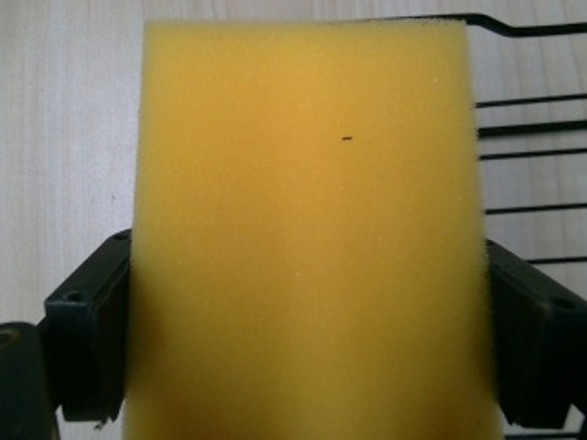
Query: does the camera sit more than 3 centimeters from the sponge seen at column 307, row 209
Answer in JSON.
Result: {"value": true}
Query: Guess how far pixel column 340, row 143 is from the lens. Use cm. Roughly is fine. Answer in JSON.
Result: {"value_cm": 7}
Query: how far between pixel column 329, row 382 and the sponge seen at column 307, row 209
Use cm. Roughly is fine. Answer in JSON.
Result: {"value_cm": 3}
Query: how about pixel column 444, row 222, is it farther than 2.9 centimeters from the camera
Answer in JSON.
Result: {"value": true}
